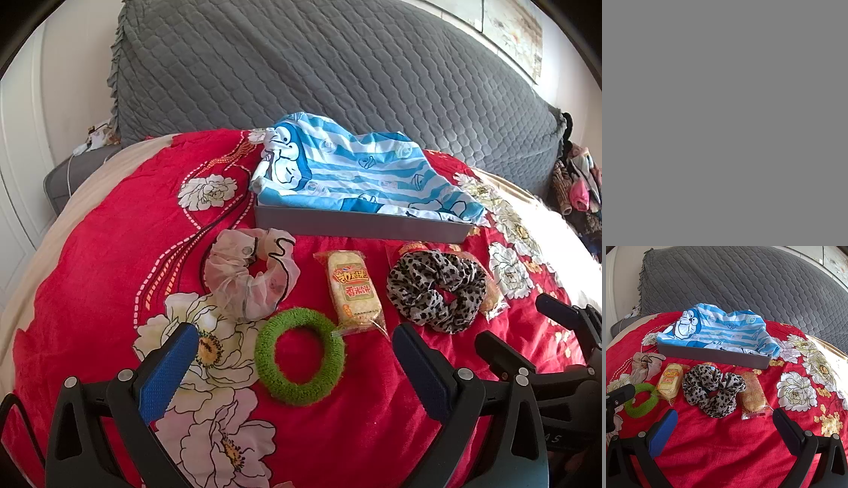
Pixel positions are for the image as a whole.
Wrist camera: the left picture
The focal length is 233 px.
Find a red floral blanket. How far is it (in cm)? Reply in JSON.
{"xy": [113, 233], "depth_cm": 23.0}
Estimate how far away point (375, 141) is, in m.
0.387
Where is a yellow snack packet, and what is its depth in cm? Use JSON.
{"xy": [354, 289], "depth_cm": 19.5}
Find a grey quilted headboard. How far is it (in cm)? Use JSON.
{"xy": [320, 68], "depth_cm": 48.3}
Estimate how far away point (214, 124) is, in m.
0.559
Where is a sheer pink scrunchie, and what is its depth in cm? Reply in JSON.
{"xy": [251, 278], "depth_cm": 19.6}
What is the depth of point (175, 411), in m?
0.126
